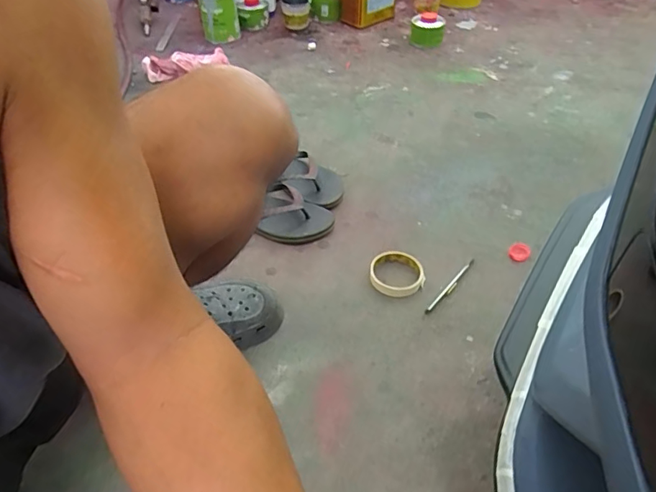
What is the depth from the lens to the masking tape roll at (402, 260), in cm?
80.1
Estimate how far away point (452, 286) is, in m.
0.78
